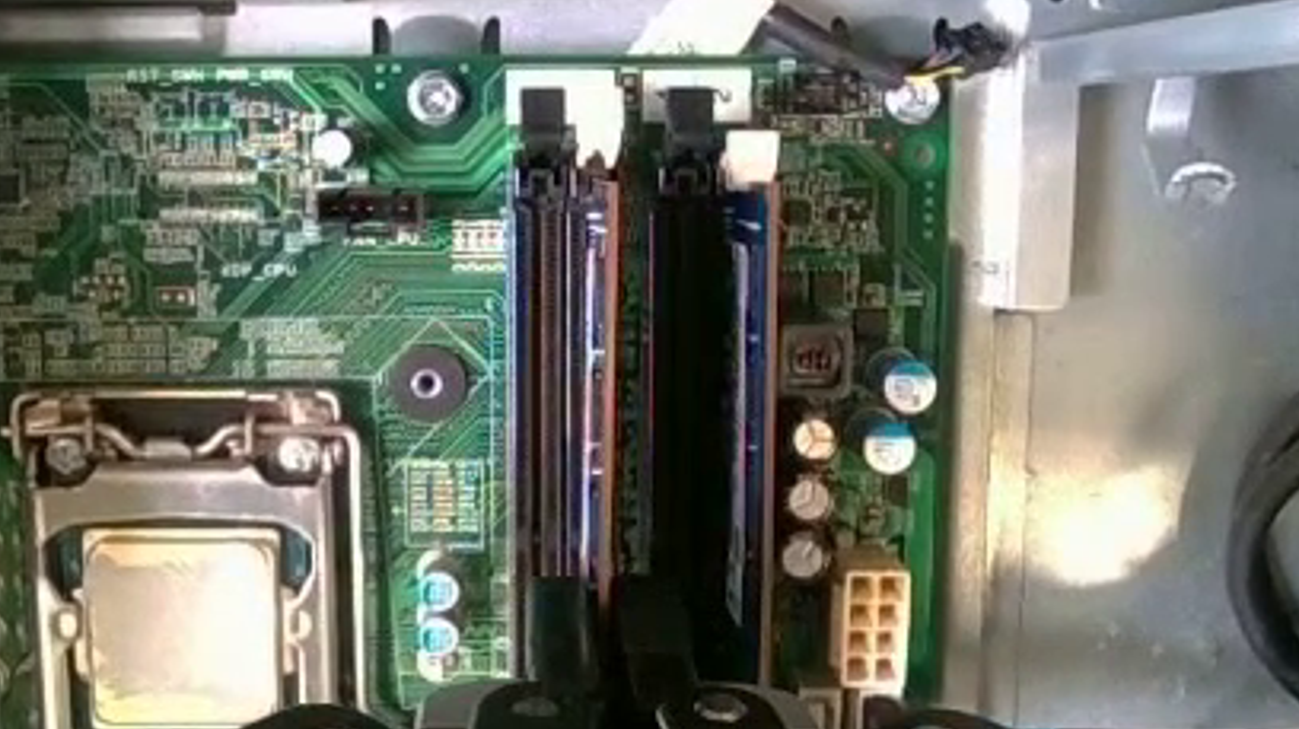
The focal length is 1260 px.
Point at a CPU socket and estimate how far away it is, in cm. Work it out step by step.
Position in the image: (195, 510)
Endpoints: (36, 597), (356, 565)
Size in pixels = √((356 - 36)² + (597 - 565)²) = 322 px
Real size ≈ 4.9 cm
Distance from the camera = focal length × real size / size in pixels = 1260 × 4.9 / 322 = 19.2 cm
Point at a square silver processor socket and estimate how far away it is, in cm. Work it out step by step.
Position in the image: (179, 644)
Endpoints: (87, 630), (281, 630)
Size in pixels = 281 - 87 = 194 px
Real size ≈ 3.0 cm
Distance from the camera = focal length × real size / size in pixels = 1260 × 3.0 / 194 = 19.5 cm
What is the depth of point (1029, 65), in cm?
19.4
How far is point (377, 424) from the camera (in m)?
0.195
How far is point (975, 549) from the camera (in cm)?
21.2
